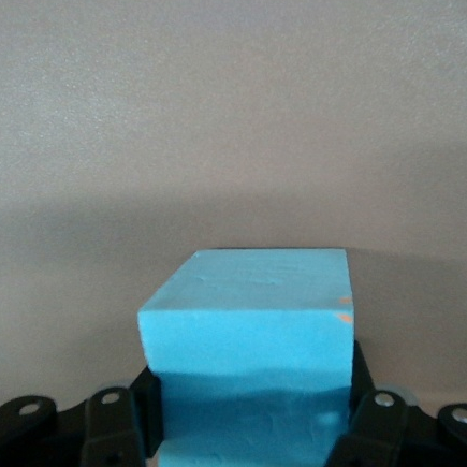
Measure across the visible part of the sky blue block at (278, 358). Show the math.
Real span ≈ 5.9 cm
Edge pixels: (147, 358), (351, 358)
Apparent span = 351 - 147 = 204 px
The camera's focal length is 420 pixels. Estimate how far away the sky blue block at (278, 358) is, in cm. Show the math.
Depth = focal length × real span / apparent span = 420 × 5.9 / 204 = 12.1 cm
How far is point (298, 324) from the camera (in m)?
0.11
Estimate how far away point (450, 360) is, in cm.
17.7
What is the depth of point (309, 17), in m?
0.15
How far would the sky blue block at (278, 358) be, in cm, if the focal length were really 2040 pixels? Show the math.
Depth = focal length × real span / apparent span = 2040 × 5.9 / 204 = 59.0 cm
